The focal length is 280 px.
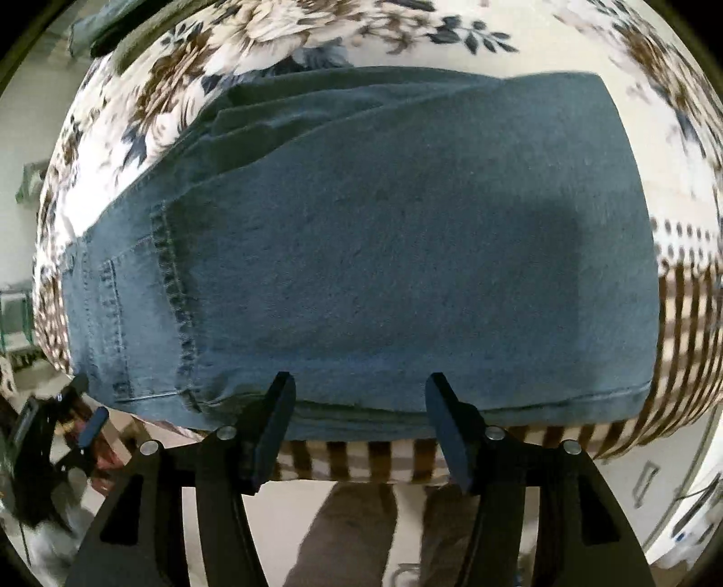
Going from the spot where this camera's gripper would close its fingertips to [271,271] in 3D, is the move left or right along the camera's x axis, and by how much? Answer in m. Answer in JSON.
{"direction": "left", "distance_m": 0.054}

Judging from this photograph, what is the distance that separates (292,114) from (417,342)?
0.160 m

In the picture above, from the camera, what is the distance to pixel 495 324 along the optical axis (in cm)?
13.8

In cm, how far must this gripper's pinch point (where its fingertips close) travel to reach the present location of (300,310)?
5.7

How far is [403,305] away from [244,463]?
0.108 metres

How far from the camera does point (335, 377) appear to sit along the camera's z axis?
15.5 cm

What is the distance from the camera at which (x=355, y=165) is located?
138 mm

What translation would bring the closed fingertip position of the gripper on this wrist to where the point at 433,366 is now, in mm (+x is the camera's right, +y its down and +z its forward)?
(39, -4, 17)

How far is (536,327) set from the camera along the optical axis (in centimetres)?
13.3

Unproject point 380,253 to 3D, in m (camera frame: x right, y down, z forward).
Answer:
(0.011, -0.028, 0.145)

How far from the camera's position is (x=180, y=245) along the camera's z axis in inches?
6.74

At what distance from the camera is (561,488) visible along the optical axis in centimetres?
4.8

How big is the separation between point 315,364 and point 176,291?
0.406ft

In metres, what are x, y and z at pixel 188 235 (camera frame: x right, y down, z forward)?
(-0.125, -0.052, 0.169)

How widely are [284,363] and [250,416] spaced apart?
8.1 centimetres

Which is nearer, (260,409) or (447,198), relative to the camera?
(260,409)

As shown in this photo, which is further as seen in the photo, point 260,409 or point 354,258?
point 354,258

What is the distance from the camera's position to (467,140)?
12.5cm

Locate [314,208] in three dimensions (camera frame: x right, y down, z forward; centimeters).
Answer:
(-2.6, -5.5, 14.8)

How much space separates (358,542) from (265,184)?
555 millimetres

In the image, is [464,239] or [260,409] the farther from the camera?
[464,239]

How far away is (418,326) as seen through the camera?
146mm

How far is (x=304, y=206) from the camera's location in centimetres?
14.8

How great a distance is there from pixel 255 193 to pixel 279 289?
0.204 feet

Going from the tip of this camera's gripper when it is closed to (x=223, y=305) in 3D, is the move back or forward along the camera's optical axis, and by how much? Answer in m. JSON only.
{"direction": "forward", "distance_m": 0.043}
